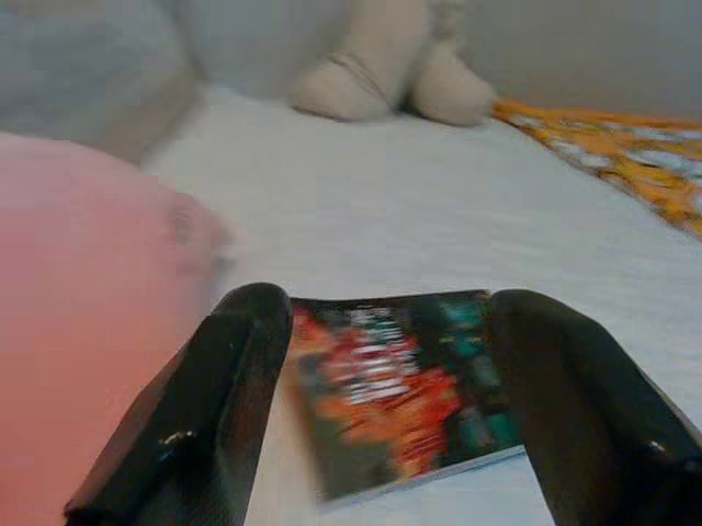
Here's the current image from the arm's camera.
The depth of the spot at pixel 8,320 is 6 inches.
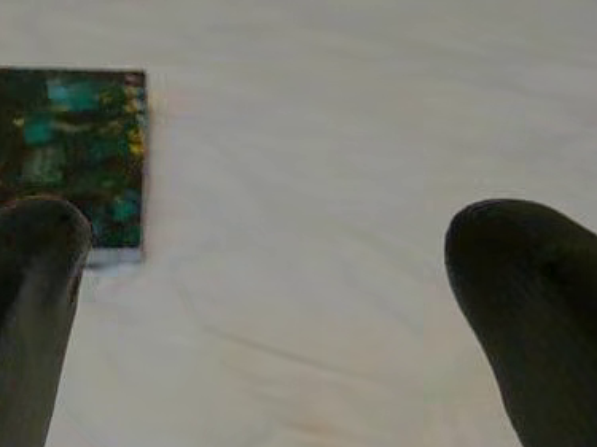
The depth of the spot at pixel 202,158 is 14 inches.
